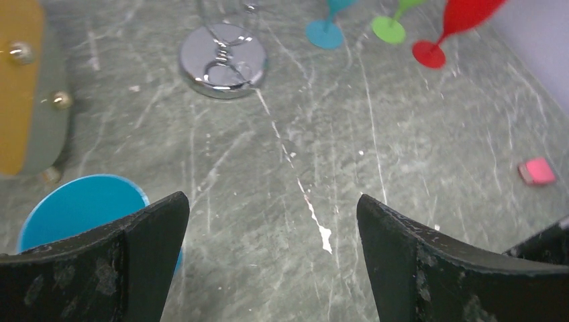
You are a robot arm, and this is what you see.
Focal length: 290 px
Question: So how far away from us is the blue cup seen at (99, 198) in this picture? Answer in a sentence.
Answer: Looking through the camera, the blue cup seen at (99, 198) is about 9.1 in away.

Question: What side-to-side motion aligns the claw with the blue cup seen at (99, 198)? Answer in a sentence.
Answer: The side-to-side move that centers the gripper on the blue cup seen at (99, 198) is 5.6 in left.

